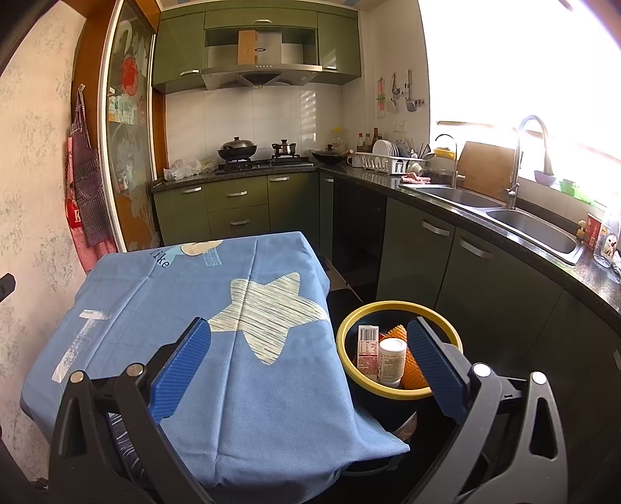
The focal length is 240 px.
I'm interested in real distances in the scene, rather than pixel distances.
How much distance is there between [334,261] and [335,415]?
1.549 meters

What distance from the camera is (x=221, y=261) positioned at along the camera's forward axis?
554 millimetres

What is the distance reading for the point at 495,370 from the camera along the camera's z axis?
19.63 inches

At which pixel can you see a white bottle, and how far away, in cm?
[392,363], 33.6 cm

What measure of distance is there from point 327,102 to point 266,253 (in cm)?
207.5

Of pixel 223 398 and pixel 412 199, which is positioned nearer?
pixel 223 398

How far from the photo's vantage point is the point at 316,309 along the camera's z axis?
0.396 m

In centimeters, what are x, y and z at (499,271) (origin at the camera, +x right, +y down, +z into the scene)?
(52.5, 4.7, 49.9)

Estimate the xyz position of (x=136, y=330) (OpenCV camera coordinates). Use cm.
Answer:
(-30.3, 13.6, 32.8)

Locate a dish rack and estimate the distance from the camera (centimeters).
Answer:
(388, 161), 127.7 centimeters

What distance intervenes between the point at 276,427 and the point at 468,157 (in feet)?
4.555

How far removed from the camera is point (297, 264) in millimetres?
535

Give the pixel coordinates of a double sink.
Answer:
(532, 229)

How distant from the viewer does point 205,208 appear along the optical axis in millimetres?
1616

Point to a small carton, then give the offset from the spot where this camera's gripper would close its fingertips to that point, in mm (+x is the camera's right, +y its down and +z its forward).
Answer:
(367, 351), offset (104, 134, 257)

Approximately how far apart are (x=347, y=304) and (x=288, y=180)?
3.215 feet

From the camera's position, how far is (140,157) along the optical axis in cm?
126.3

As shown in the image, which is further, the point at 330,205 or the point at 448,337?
the point at 330,205

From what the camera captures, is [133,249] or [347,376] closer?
[347,376]

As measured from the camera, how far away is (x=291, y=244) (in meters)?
0.600

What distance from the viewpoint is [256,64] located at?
1.324 meters
